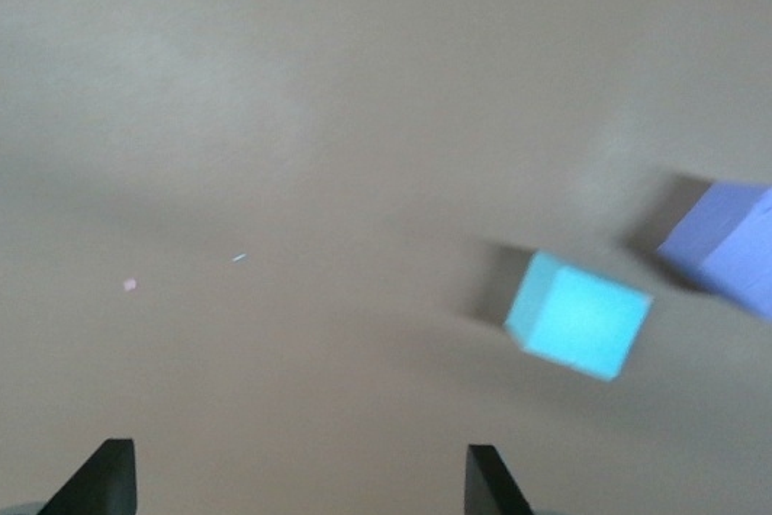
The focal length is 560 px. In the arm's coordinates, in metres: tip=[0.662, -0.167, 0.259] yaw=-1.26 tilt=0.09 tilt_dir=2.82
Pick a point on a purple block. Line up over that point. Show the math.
Purple block: at (733, 245)
Where the gripper would land: (341, 287)
Offset right in the picture ≈ 0.247 m
Offset up in the picture ≈ 0.035 m
Picture right, in the arm's axes = (cos(yaw), sin(yaw)) = (cos(-1.26), sin(-1.26)) = (0.306, -0.952)
Picture up, in the arm's axes = (-sin(yaw), cos(yaw)) = (0.952, 0.306)
Move = offset right * picture right + offset up * picture up = 0.247 * (0.306, -0.952) + 0.035 * (0.952, 0.306) = (0.109, -0.224) m
Target = tip + move = (0.662, -0.167) + (0.109, -0.224) = (0.771, -0.391) m
Length of the move = sqrt(0.109^2 + (-0.224)^2) = 0.249 m
Lined up before the move (within 0.02 m)? 0.249 >= 0.02, so no
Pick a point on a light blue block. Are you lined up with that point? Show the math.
Light blue block: at (572, 318)
Where the gripper would land: (341, 287)
Offset right in the picture ≈ 0.151 m
Offset up in the picture ≈ -0.011 m
Picture right, in the arm's axes = (cos(yaw), sin(yaw)) = (cos(-1.26), sin(-1.26)) = (0.306, -0.952)
Picture up, in the arm's axes = (-sin(yaw), cos(yaw)) = (0.952, 0.306)
Move = offset right * picture right + offset up * picture up = 0.151 * (0.306, -0.952) + (-0.011) * (0.952, 0.306) = (0.036, -0.147) m
Target = tip + move = (0.662, -0.167) + (0.036, -0.147) = (0.698, -0.314) m
Length of the move = sqrt(0.036^2 + (-0.147)^2) = 0.151 m
Lined up (within 0.02 m)? 0.151 >= 0.02, so no
